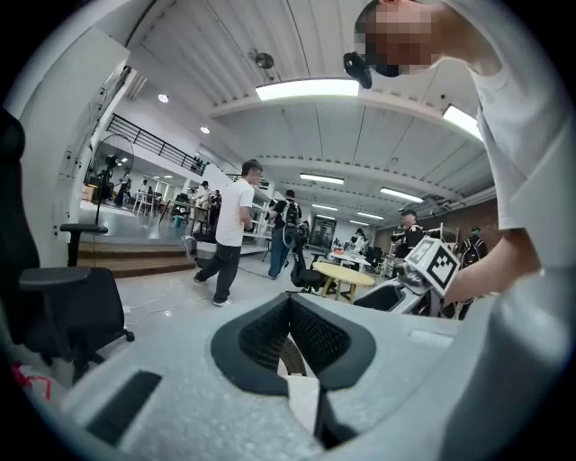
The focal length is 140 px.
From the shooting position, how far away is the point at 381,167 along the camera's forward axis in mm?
2666

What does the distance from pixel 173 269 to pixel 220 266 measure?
0.962 m

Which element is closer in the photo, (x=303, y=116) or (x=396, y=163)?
(x=303, y=116)

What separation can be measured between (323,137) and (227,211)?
2.335m

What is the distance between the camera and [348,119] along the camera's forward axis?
1.715 metres

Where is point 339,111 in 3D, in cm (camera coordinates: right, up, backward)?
(77.6, 176.9, -161.9)

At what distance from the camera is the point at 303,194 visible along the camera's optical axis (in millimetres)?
5085

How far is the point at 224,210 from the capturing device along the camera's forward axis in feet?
3.974

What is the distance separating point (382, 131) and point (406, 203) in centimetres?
340.5

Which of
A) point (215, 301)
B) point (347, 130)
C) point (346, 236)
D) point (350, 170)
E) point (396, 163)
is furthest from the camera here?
point (346, 236)

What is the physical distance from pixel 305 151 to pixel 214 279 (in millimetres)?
3203

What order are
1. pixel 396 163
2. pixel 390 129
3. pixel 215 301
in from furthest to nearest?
pixel 396 163 > pixel 390 129 > pixel 215 301

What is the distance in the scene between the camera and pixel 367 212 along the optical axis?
4.682m

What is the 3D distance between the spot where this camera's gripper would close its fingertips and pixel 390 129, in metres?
2.713

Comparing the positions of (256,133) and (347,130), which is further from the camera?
(256,133)

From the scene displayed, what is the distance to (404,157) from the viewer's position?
2.022 meters

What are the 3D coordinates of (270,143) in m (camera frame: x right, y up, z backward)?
(-0.435, 2.011, -2.940)

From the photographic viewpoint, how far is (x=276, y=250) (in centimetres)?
253.1

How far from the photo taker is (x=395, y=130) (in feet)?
5.069

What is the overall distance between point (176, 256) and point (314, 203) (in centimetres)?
443.9

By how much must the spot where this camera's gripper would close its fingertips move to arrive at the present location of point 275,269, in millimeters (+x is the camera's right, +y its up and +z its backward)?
(-253, -756, -2415)

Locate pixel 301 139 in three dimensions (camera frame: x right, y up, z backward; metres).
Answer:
(0.260, 1.858, -2.556)

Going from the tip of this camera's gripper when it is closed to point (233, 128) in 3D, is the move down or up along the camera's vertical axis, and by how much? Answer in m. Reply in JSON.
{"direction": "up", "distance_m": 2.262}

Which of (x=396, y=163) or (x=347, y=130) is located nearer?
(x=347, y=130)

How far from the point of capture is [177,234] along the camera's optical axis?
2.725m

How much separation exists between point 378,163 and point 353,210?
2362 mm

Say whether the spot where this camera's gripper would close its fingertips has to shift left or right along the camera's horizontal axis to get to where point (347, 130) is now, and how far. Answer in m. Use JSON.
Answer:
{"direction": "right", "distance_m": 1.018}
